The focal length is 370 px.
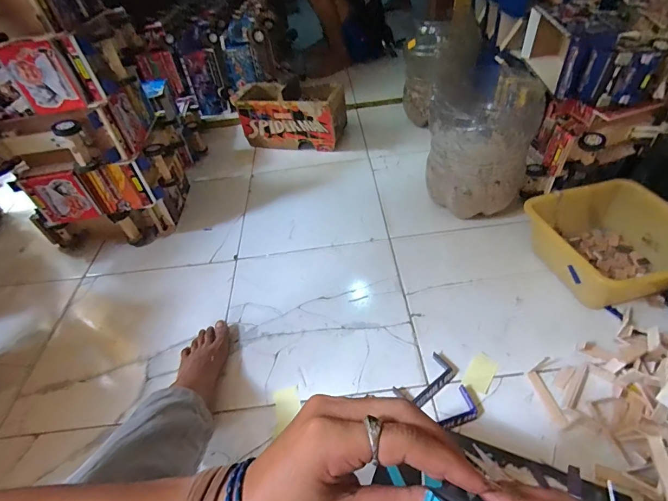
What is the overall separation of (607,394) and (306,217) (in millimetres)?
765

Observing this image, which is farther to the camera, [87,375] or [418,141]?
[418,141]

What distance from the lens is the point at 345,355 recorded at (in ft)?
2.411

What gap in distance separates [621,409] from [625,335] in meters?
0.138

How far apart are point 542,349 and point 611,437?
0.164 metres

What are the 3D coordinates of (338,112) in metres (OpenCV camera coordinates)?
(0.015, -0.447, 1.215)

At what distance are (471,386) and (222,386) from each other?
455 millimetres

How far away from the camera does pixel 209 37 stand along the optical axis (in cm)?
132.9

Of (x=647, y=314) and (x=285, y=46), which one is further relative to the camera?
(x=285, y=46)

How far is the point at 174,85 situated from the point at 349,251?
3.600 ft

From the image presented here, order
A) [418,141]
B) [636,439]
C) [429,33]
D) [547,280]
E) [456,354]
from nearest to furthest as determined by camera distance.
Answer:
[636,439] < [456,354] < [547,280] < [429,33] < [418,141]

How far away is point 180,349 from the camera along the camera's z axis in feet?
2.582

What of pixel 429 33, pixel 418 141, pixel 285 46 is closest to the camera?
pixel 429 33

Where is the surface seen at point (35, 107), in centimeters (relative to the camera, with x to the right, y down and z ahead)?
(-59.4, -28.4, 76.0)

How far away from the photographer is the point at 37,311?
924 mm

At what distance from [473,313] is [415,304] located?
0.387 feet

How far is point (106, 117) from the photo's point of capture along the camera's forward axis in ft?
2.627

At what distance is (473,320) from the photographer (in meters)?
0.749

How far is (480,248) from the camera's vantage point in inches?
34.18

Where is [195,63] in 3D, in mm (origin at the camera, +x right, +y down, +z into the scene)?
(-506, -684, 1385)

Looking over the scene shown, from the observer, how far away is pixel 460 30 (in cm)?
125.4

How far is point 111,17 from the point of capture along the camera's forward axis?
0.835m

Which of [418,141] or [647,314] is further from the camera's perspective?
[418,141]
